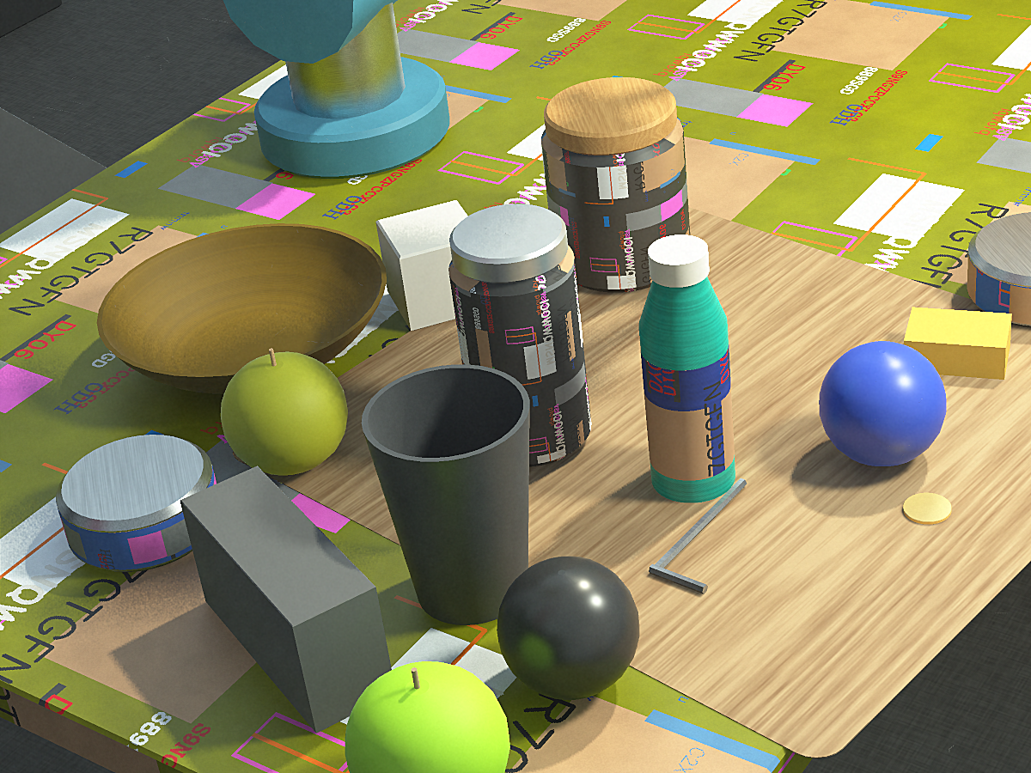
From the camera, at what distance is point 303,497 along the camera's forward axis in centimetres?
105.8

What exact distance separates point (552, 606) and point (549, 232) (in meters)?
0.226

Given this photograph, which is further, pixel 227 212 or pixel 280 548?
pixel 227 212

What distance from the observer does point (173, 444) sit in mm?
1053

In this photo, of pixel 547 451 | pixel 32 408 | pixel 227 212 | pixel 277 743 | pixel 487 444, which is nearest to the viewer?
pixel 277 743

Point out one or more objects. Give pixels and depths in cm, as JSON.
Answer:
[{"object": "can", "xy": [132, 502], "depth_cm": 101.2}, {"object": "hex key", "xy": [688, 538], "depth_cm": 98.5}]

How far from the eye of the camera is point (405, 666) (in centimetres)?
84.0

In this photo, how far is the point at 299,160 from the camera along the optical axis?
1.372 meters

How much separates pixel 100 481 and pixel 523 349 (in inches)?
9.44

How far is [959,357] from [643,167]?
0.723 feet

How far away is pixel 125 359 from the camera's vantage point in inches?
44.07

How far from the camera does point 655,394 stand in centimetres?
98.6

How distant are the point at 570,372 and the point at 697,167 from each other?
34.6cm

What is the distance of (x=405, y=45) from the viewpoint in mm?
1559

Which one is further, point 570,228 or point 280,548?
point 570,228

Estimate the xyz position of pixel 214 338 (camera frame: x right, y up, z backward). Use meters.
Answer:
(-0.189, 0.030, -1.200)

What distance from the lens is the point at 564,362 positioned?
1024 mm

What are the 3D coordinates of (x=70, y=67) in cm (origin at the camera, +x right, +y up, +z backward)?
(-78.0, 55.9, -334.5)
